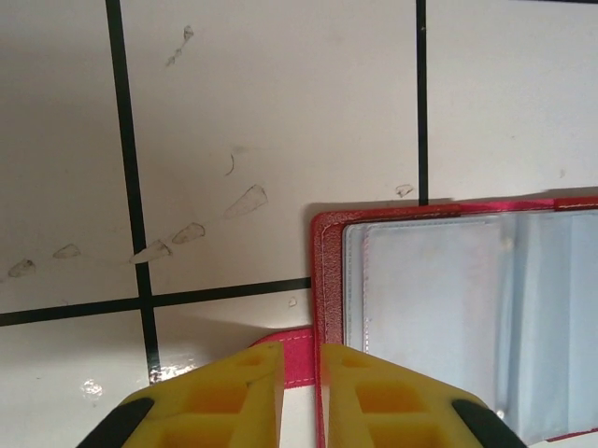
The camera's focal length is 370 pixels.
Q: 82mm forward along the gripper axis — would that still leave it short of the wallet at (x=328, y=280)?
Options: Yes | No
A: No
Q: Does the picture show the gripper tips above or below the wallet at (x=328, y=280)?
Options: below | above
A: below
